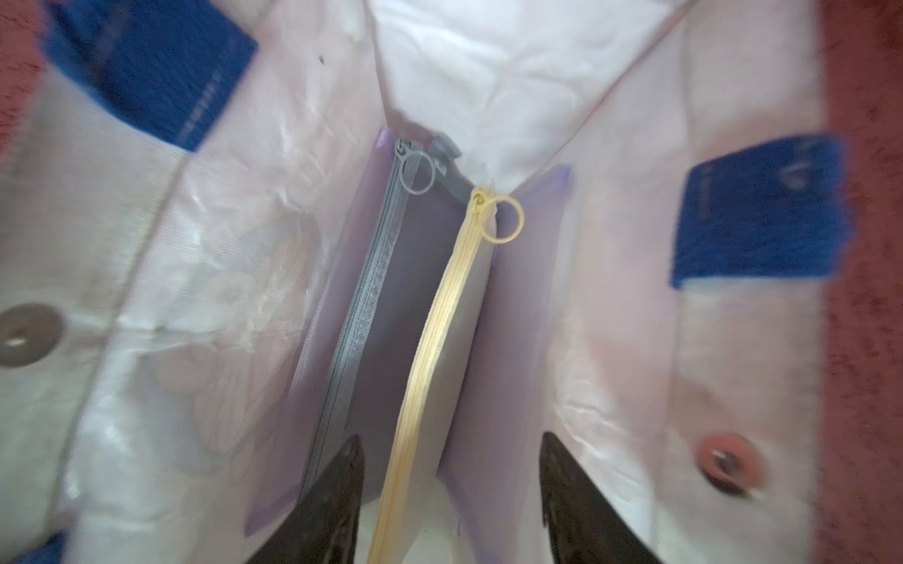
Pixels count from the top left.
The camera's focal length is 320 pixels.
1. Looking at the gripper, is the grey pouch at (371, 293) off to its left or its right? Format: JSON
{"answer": "left"}
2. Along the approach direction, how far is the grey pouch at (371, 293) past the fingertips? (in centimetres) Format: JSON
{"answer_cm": 10.6}
